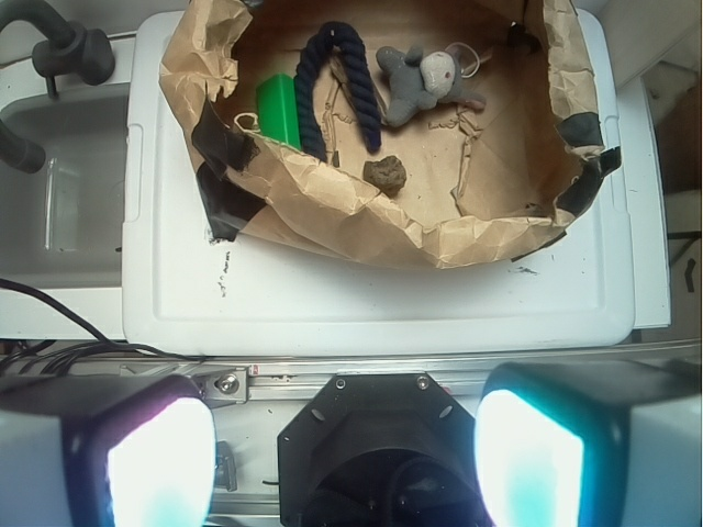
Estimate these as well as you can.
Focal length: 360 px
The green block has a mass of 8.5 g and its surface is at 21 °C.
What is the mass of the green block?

8.5 g

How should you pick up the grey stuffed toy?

Grip it gently around its soft body and lift it straight up, clear of the paper sides.

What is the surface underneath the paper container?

A white plastic lid or board

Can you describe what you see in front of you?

An open brown paper bag patched with black tape sits on a white plastic surface, holding a dark blue rope, a bright green block, a grey plush toy and a brown rock-like lump. A grey sink with a dark tap is on the left. Two brightly glowing gripper parts and a black fixture are in the foreground.

Where along the depth axis is the rock at 385,175, counting from the camera (centimetres)? Round it.

around 26 cm

Compute the depth of the white lid at 374,302 in camera coordinates. Report lengths in centimetres. Round it.

around 28 cm

The spot at 71,178 is how far from the camera (centimetres)? Round it.

around 32 cm

Q: distance between the white lid at 374,302 and the rock at 385,175 (centimetres)? Round it.

around 10 cm

